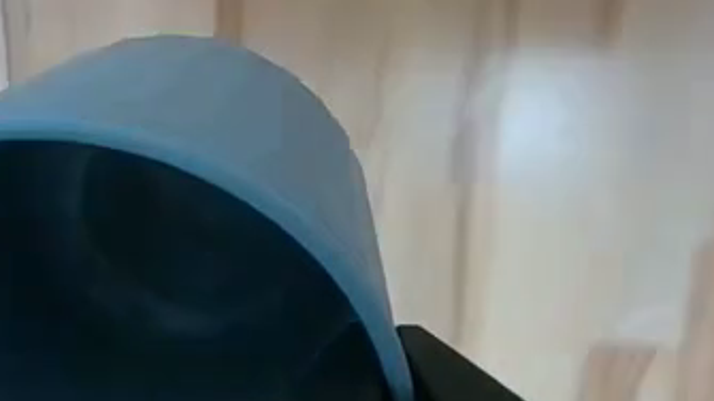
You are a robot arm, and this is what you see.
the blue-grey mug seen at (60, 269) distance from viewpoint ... 143 mm
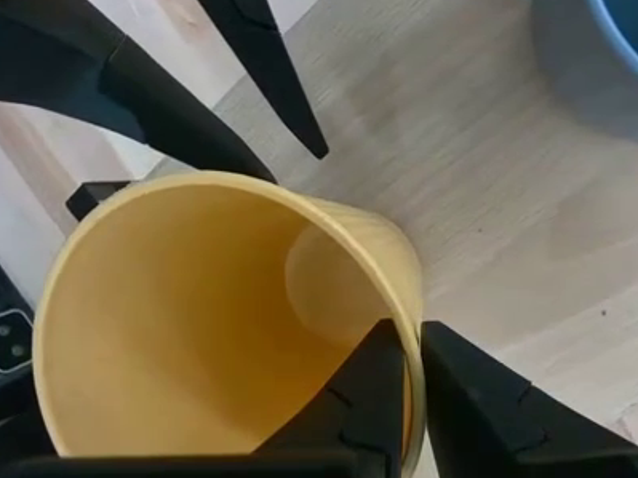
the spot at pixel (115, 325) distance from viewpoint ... 127 mm
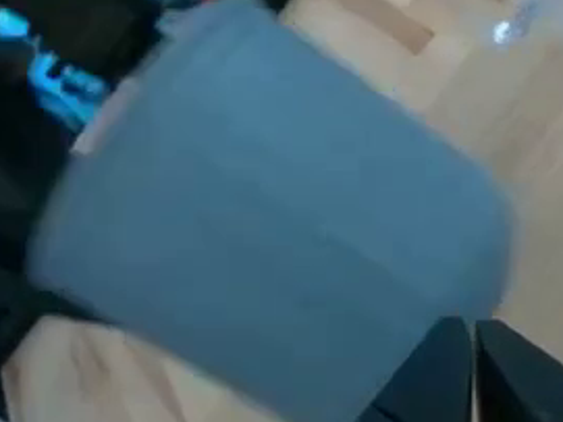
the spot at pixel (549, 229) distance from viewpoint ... 222 mm
